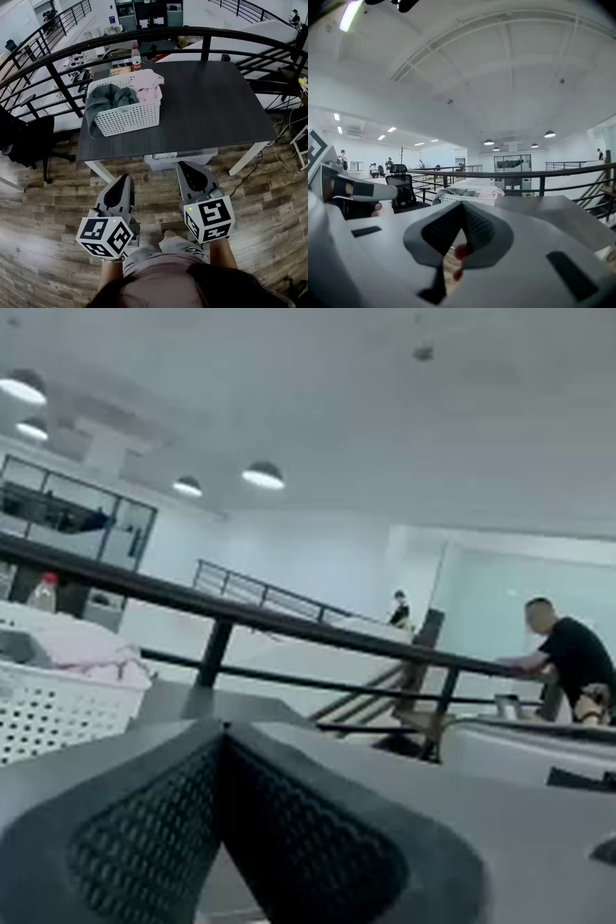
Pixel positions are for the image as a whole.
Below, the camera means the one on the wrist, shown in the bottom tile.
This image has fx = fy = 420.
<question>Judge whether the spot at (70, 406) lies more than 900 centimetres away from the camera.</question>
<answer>No</answer>
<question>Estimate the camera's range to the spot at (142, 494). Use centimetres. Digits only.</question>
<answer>654.1</answer>
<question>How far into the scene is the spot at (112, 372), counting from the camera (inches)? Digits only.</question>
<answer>176.6</answer>
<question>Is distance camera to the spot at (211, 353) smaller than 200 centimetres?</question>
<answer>No</answer>
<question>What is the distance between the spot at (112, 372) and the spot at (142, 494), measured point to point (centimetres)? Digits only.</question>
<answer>237.4</answer>
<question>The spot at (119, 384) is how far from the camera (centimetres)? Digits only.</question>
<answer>474.2</answer>
